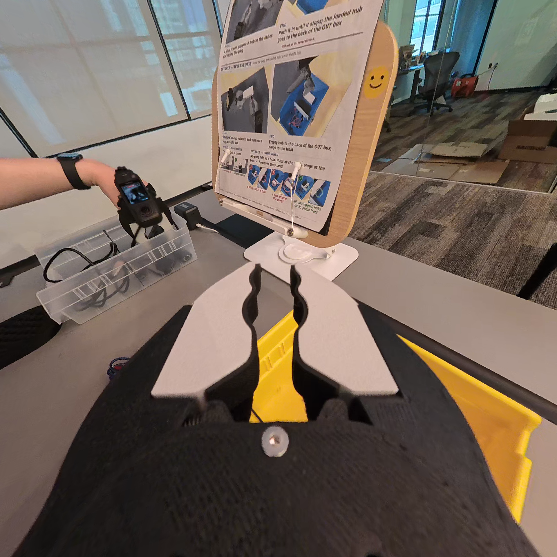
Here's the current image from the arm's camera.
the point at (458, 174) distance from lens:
2.30m
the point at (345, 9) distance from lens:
0.24m
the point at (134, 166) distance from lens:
2.53m
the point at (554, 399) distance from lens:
0.26m
